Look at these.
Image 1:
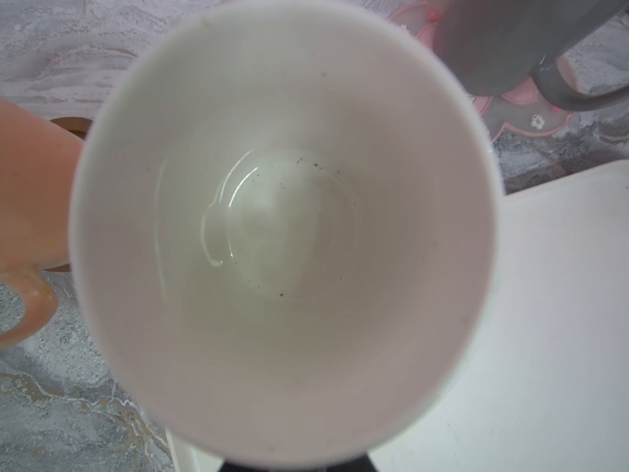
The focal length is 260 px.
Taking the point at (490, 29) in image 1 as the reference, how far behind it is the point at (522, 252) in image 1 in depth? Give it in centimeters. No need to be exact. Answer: 4
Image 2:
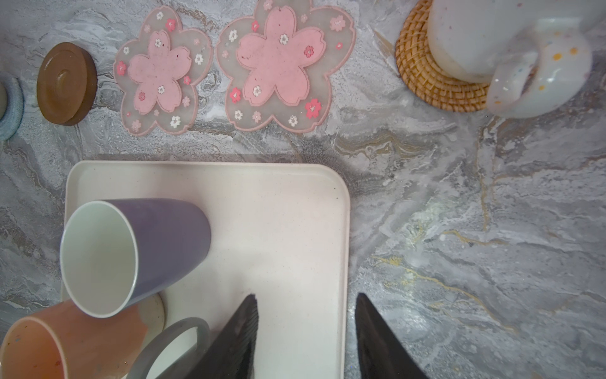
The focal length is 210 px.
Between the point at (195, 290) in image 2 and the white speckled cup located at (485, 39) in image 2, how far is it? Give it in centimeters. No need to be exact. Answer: 32
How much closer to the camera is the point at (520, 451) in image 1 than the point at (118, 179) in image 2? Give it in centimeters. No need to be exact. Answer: 8
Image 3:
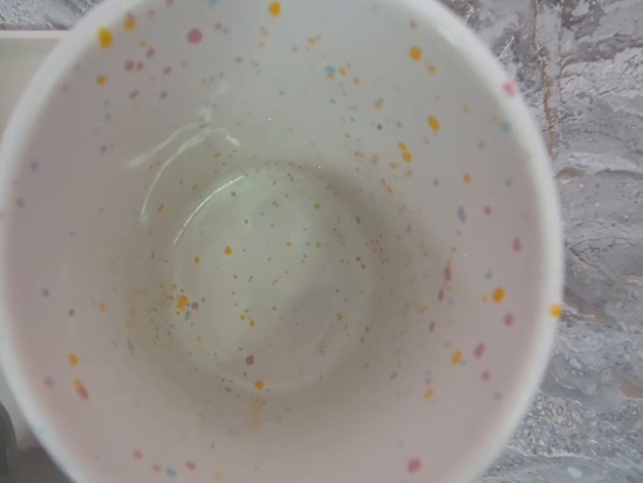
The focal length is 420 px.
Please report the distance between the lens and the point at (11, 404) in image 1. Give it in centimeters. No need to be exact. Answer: 19
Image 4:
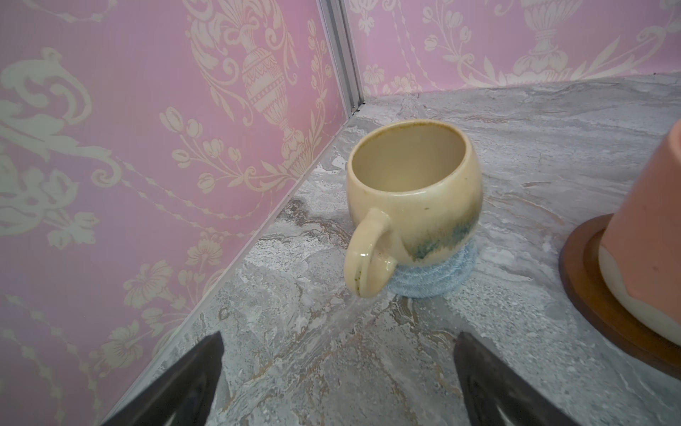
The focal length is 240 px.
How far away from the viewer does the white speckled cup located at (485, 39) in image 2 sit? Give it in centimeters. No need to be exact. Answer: 12
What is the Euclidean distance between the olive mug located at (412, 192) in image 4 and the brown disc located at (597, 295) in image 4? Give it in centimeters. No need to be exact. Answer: 14
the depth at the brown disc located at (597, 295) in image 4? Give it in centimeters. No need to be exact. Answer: 15
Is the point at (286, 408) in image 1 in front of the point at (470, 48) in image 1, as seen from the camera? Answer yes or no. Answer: Yes.
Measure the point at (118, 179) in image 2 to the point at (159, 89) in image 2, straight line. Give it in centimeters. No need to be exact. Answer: 12
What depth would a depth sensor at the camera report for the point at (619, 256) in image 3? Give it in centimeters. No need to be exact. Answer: 22
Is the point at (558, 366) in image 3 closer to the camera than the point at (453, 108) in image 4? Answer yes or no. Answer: Yes.
